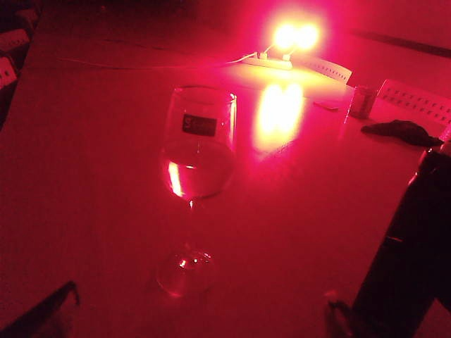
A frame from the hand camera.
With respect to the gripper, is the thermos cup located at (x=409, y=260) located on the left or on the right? right
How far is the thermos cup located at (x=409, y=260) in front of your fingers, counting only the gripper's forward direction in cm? 15.2 cm
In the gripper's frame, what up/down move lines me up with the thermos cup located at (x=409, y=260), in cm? 13.5 cm down
